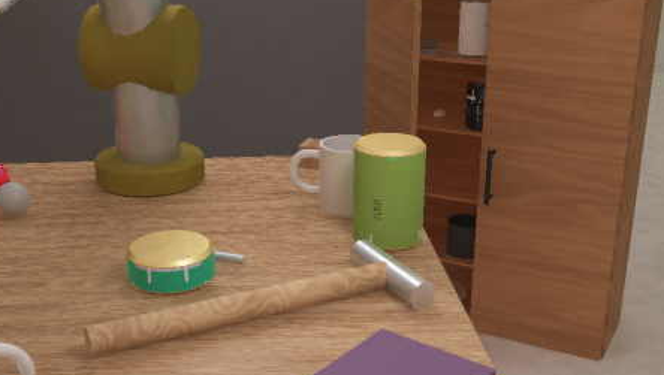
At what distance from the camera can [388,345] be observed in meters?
0.726

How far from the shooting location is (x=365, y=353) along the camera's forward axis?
2.343 feet

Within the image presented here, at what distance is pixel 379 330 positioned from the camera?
750mm

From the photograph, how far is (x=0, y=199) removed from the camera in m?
0.991

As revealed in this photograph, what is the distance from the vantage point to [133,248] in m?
0.839

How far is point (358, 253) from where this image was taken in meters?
0.871

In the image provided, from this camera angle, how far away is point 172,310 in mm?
741

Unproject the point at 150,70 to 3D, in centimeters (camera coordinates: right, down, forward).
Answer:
(-21.3, -13.7, 103.0)

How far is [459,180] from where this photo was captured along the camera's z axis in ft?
7.014

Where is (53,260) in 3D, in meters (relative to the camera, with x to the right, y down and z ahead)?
(-0.288, 0.076, 0.896)

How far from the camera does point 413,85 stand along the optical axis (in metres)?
1.761
